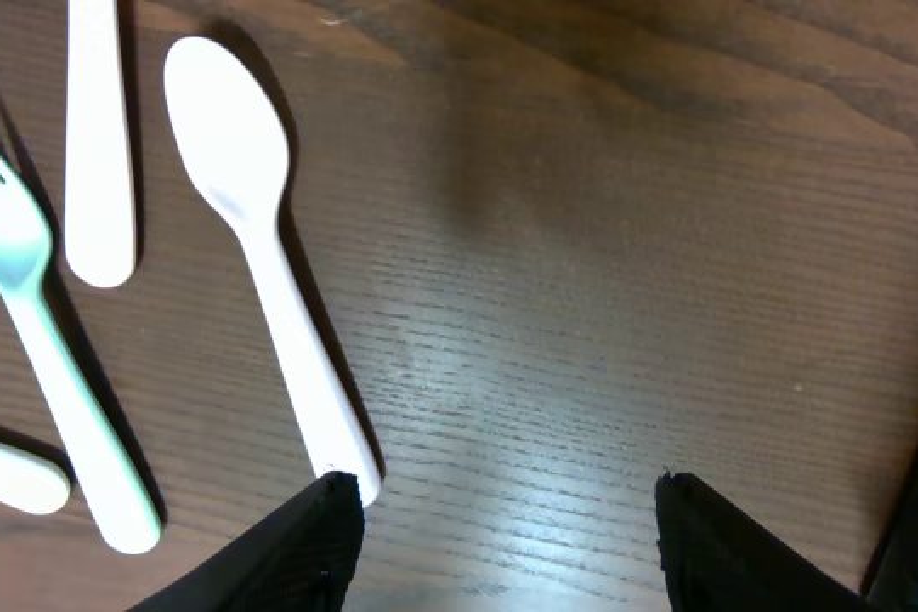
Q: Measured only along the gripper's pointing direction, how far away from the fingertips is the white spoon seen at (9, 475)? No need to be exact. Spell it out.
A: Eight centimetres
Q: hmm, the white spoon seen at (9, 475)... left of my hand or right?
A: Left
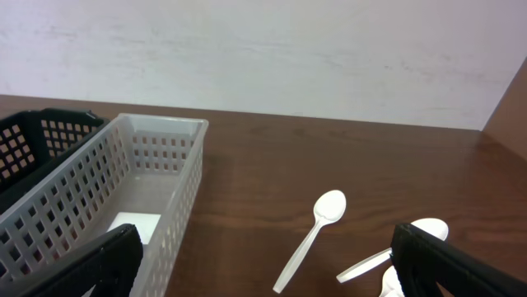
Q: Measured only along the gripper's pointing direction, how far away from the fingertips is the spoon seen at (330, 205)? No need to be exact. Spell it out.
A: Twenty-two centimetres
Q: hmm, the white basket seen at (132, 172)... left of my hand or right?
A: Left
